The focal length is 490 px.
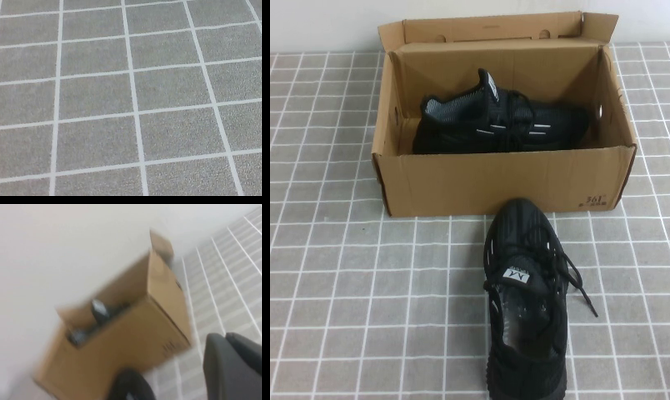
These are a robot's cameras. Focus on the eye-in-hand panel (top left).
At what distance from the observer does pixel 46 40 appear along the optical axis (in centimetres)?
35.1

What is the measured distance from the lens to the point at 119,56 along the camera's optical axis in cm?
33.3

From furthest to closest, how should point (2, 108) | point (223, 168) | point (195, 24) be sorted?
point (195, 24), point (2, 108), point (223, 168)

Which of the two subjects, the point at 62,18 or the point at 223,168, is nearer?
the point at 223,168

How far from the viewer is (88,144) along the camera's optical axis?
0.910 ft

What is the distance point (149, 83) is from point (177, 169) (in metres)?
0.072

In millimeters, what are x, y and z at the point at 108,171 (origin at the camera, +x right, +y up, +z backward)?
(-12, -39, -263)

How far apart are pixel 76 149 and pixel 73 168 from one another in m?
0.013

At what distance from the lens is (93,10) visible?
14.82 inches

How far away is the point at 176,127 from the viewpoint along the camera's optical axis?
283 mm

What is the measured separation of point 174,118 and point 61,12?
142mm

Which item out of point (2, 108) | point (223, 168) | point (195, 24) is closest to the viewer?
point (223, 168)

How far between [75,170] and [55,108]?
51 mm

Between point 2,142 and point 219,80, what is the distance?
13.7cm

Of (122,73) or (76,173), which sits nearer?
(76,173)

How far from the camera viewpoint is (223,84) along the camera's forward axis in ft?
1.006

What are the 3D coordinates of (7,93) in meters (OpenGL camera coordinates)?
(-0.077, 0.003, -0.313)

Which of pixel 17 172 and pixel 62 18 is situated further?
pixel 62 18

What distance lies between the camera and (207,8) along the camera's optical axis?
1.207ft

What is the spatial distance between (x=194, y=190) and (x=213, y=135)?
0.129ft

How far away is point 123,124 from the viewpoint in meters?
0.287

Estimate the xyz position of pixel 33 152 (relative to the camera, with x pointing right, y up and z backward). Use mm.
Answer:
(-54, -31, -276)

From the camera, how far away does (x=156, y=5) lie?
1.233 feet
